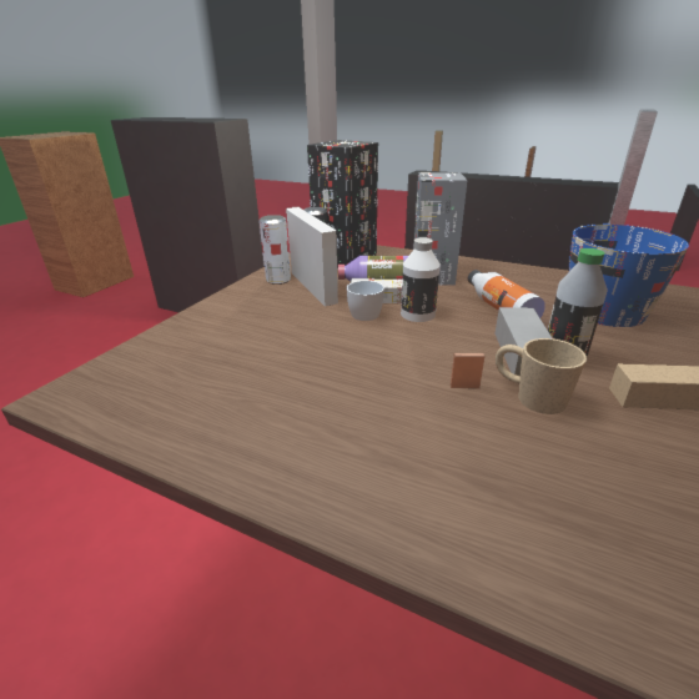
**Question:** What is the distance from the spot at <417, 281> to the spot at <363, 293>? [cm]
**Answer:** 11.7

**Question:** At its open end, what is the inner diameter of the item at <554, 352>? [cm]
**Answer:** 6.6

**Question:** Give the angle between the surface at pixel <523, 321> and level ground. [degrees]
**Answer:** 0

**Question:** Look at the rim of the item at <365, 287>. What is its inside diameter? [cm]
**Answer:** 6.3

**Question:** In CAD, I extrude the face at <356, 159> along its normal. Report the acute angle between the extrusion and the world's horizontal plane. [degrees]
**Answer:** 0

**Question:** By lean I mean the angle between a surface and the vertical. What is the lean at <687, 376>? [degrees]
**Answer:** 90

